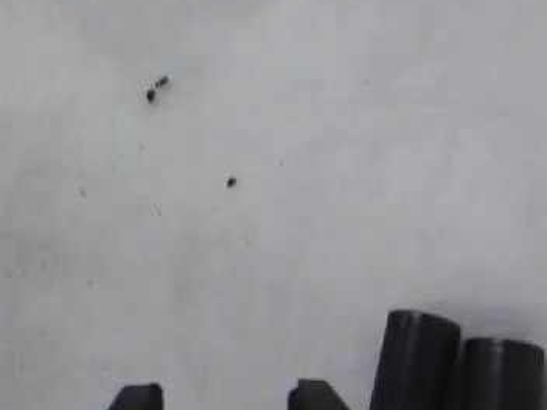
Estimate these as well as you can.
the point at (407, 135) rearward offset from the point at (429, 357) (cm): 3.1
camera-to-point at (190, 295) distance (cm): 22.3
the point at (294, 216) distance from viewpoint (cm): 22.1
